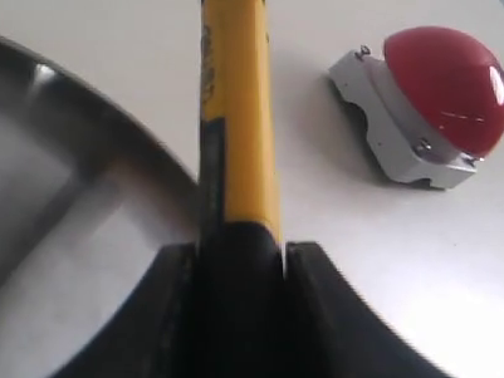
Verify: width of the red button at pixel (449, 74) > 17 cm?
no
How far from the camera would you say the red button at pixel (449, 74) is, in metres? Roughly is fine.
Depth: 0.34 m.
